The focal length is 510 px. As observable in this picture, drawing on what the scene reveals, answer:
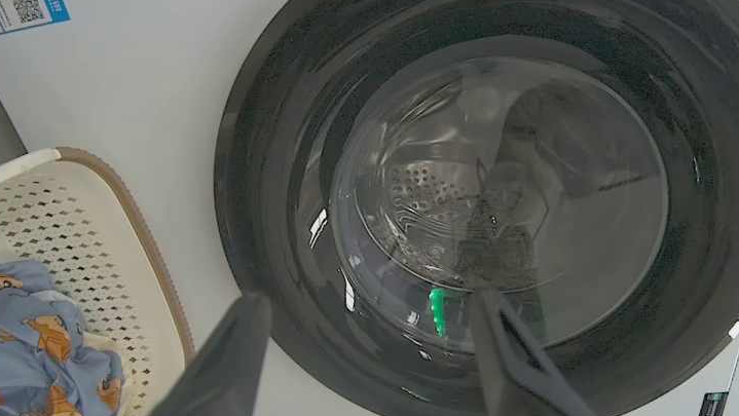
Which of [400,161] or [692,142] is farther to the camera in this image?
[400,161]

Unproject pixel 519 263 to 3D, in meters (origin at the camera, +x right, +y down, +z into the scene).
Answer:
(0.148, 0.056, 0.491)

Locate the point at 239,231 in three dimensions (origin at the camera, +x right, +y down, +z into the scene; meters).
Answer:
(-0.112, 0.022, 0.446)

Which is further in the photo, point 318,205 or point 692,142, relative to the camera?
point 318,205

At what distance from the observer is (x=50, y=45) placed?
425 mm

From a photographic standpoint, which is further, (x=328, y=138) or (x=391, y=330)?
(x=391, y=330)

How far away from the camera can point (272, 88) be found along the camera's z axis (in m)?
0.378

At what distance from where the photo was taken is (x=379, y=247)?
0.509 metres

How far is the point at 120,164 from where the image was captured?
0.472 metres

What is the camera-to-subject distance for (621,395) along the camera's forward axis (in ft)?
1.500

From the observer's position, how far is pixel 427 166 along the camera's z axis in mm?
472

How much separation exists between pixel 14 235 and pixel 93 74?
0.581ft

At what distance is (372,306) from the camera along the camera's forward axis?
0.509 meters

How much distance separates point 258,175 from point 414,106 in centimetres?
14.3

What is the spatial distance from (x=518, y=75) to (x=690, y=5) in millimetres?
124

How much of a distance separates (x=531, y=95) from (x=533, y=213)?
11.6cm

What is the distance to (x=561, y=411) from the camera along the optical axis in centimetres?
7.6

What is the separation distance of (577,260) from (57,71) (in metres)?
0.491

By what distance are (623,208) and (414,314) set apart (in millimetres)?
225

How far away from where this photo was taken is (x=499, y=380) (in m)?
0.086

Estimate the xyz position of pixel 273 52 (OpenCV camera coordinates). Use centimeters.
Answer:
(-6.8, -11.0, 36.5)
